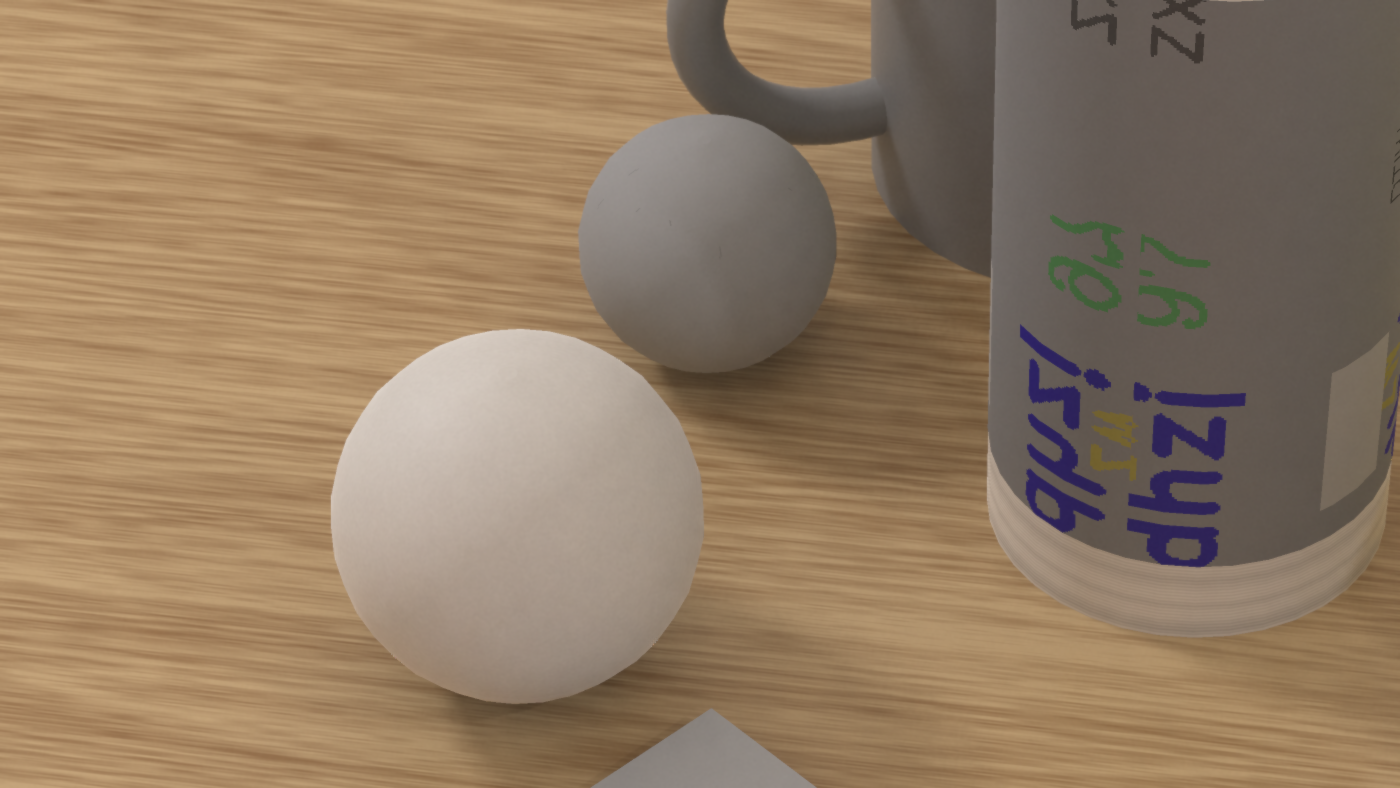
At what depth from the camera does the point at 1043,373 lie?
672mm

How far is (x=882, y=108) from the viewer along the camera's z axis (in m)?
0.762

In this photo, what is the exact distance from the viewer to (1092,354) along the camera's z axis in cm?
66.1

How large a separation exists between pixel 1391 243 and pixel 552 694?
0.142m

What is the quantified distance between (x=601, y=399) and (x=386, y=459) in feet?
0.108

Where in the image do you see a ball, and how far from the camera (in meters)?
(707,243), 0.714 meters

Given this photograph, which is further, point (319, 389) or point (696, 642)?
point (319, 389)

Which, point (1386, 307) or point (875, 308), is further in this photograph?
point (875, 308)

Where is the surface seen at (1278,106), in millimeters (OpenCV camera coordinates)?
(81, -40, 625)

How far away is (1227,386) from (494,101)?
0.630 feet

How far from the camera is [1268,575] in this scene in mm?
685

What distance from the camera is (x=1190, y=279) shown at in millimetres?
645

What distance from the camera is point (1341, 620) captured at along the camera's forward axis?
69.3cm

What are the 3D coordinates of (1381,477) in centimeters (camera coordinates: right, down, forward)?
(10.6, 1.3, 69.3)

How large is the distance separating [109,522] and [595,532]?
0.106m

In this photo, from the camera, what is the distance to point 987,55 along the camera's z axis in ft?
2.397

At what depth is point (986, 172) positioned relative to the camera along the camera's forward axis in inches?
29.37

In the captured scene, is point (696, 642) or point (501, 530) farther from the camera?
point (696, 642)
